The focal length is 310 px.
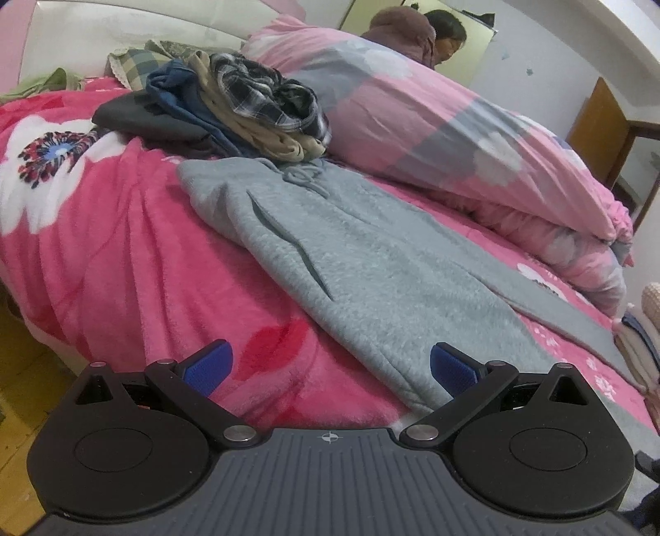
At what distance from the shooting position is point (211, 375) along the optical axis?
0.12 meters

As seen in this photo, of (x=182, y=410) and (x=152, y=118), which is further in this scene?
(x=152, y=118)

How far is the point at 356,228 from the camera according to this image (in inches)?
12.41

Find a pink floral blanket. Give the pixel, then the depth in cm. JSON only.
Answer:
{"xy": [103, 231], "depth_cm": 19.4}

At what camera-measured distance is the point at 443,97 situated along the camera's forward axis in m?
0.55

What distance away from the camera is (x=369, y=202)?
1.434 ft

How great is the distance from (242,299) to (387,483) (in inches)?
6.91

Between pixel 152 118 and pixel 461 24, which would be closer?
pixel 152 118

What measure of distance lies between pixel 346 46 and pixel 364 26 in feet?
5.73

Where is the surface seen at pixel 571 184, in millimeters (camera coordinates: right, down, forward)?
(595, -217, 576)

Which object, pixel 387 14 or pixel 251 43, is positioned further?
pixel 387 14

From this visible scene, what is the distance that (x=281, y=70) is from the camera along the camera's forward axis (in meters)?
0.57

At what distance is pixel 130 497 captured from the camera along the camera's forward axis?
3.3 centimetres

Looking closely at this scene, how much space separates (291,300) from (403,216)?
0.33 meters

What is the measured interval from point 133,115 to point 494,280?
55.0cm

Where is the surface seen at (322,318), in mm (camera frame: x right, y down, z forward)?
(-6, 28, 188)

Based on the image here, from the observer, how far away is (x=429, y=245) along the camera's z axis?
0.42m

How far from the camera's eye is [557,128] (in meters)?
1.98
